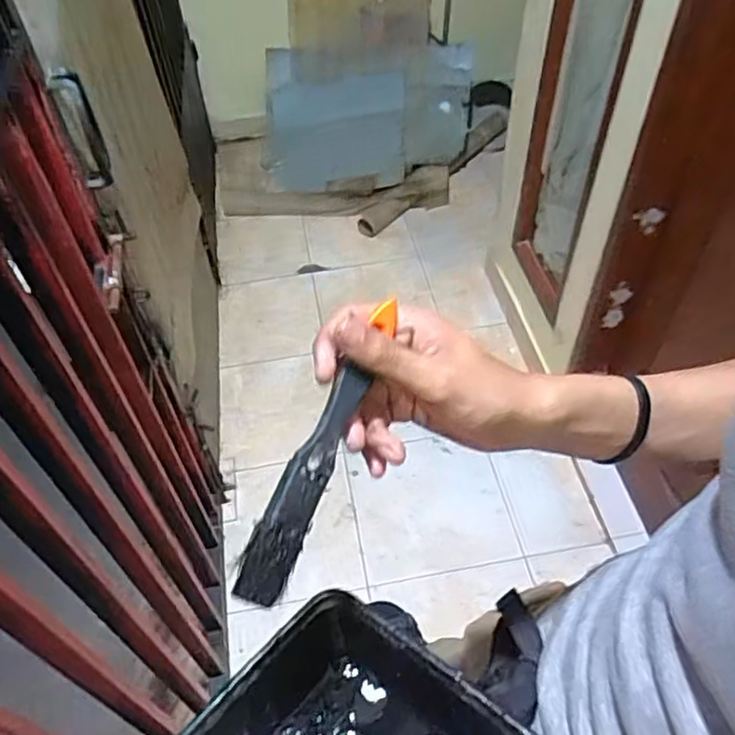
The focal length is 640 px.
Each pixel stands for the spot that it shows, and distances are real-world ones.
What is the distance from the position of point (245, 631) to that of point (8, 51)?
1315 mm

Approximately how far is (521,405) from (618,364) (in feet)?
4.802

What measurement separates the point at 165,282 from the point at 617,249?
4.357 feet

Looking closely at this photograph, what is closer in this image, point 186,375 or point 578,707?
point 578,707

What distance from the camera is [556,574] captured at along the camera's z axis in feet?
5.363

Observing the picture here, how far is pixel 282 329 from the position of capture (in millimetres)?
2302

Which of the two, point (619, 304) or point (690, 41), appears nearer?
point (690, 41)

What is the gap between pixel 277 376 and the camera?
2123 millimetres

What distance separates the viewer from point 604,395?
39.9cm

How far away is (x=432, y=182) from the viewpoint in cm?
283.4

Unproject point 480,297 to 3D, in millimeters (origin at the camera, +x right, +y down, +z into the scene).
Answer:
(425, -263, 2411)

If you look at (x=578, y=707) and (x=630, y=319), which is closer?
(x=578, y=707)

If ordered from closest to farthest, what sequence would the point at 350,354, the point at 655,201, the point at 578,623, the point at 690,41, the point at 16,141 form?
the point at 350,354 < the point at 578,623 < the point at 16,141 < the point at 690,41 < the point at 655,201

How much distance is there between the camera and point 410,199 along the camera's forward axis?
2.734 m

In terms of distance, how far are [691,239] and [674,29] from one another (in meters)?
0.444

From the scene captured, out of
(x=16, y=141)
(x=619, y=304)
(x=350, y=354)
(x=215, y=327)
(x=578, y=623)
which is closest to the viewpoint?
(x=350, y=354)

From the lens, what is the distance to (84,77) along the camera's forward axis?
1521mm

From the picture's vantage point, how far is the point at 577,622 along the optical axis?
1.554 feet

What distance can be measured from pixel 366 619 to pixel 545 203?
1.777 m

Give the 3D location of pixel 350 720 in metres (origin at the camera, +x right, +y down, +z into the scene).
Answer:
(-0.011, 0.235, 0.426)

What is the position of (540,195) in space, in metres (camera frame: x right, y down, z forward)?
(0.533, -0.528, 1.969)

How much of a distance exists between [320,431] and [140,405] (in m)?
0.974

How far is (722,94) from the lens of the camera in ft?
3.973
